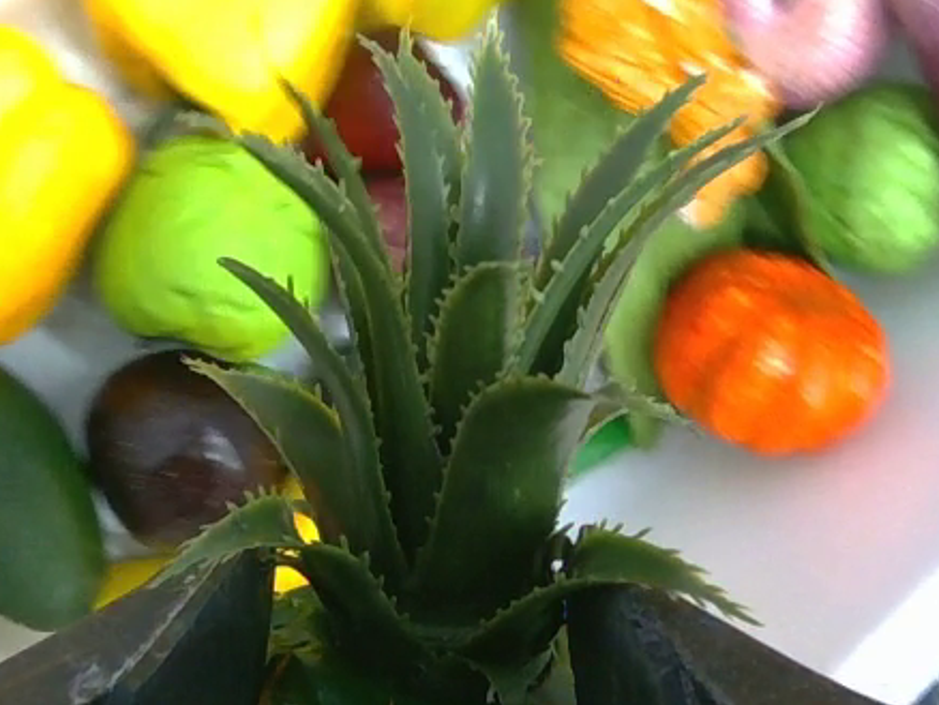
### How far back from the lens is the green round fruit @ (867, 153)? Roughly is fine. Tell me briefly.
Seen from the camera, the green round fruit @ (867, 153) lies at a depth of 13 in.

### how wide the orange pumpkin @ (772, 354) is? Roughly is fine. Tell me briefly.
The orange pumpkin @ (772, 354) has a width of 3 in.

